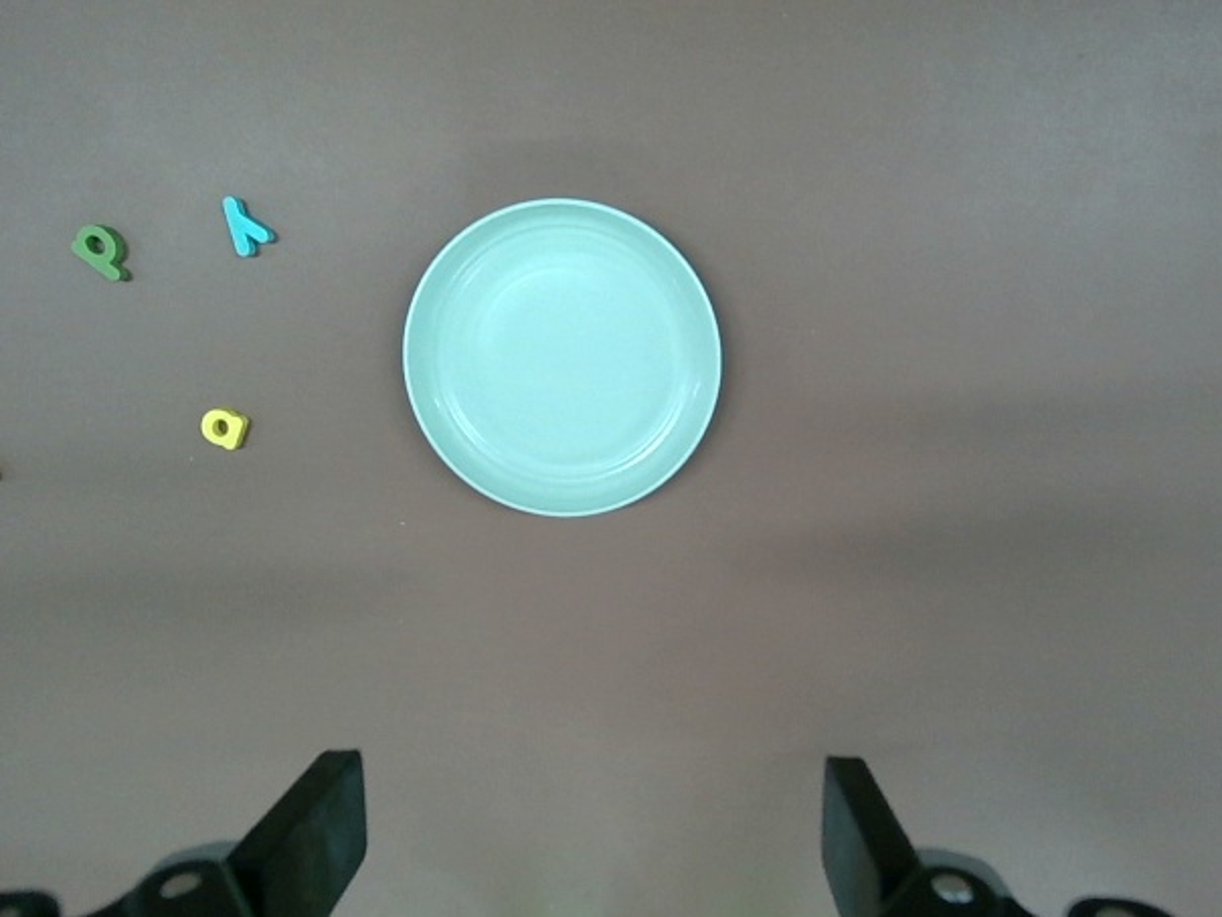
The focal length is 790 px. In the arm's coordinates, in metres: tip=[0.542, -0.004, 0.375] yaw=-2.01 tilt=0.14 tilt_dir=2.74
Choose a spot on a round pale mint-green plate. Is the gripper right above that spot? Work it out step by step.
Round pale mint-green plate: at (563, 335)
Going straight down, the gripper lands at: (626, 434)
Gap right in the image ≈ -0.040 m
Gap up in the image ≈ 0.066 m
Image right, in the arm's axes = (cos(yaw), sin(yaw)) = (cos(-2.01), sin(-2.01)) = (-0.425, -0.905)
Image up, in the arm's axes = (-sin(yaw), cos(yaw)) = (0.905, -0.425)
Move = gap right × image right + gap up × image up = -0.040 × (-0.425, -0.905) + 0.066 × (0.905, -0.425) = (0.077, 0.008) m
Goal = tip + move = (0.542, -0.004) + (0.077, 0.008) = (0.619, 0.004) m
Length of the move = √(0.077² + 0.008²) = 0.077 m
Lined up (within 0.02 m)? 0.077 ≥ 0.02, so no
